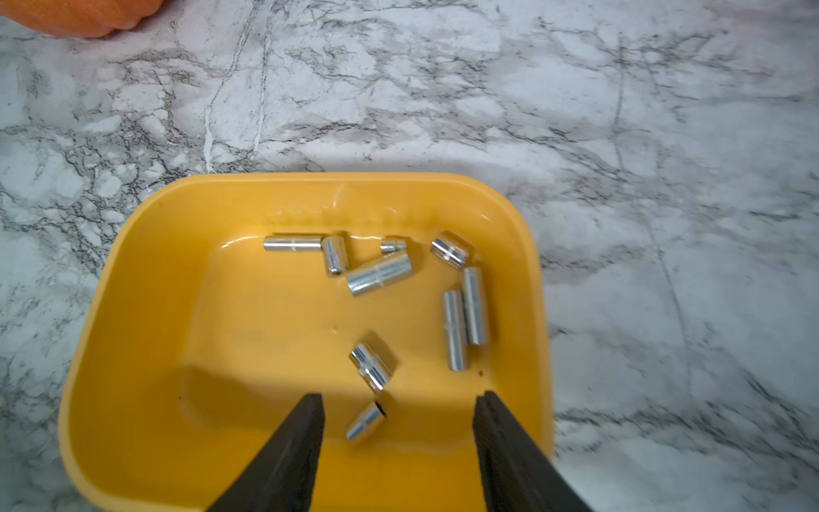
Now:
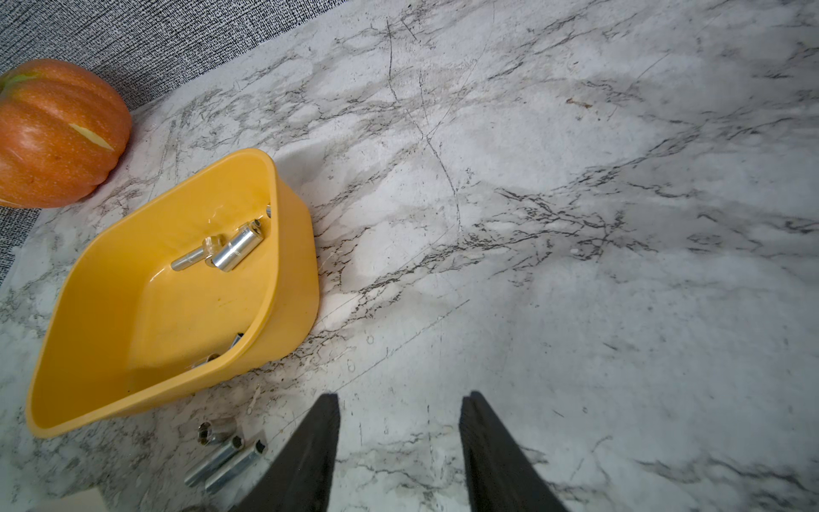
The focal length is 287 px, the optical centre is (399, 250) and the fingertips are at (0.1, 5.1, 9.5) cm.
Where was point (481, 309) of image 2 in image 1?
out of view
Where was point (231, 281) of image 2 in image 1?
[356, 308]
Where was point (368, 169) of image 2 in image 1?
[571, 247]
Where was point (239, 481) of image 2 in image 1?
out of view
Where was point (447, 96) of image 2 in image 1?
[692, 205]
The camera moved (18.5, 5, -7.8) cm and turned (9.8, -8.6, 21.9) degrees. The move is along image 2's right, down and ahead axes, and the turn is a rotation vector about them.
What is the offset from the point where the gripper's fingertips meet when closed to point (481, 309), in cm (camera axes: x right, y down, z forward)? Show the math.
Same point in image 1: out of view, so can't triangulate
Estimated depth ≈ 18.9 cm
Right of the camera ≈ 5.4 cm
Down from the camera ≈ 3.7 cm
Offset = (right, down, depth) − fingertips = (5.4, 3.7, 18.9) − (0.1, 5.1, 9.5) = (5.3, -1.4, 9.4) cm
Between the fingers? no
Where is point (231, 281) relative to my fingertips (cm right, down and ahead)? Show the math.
Same point in image 1: (356, 308)
Lens distortion: small
With the camera's turn undone = (356, 308) rotated by (-9.8, 8.6, -21.9) degrees = (433, 364)
Parallax in x = 433 − 231 = 202 px
Pixels from centre = 433 − 399 = 34 px
Depth = (focal length × move right − pixels from centre × move ahead) / parallax = (287 × 18.5 − 34 × (-7.8)) / 202 = (5309.5 − (-265.2)) / 202 = 5574.7 / 202 = 27.6 cm
Right of the camera ≈ -16.1 cm
Down from the camera ≈ 2.8 cm
Offset = (right, down, depth) − fingertips = (-16.1, 2.8, 27.6) − (0.1, 5.1, 9.5) = (-16.2, -2.3, 18.1) cm
Between the fingers? no
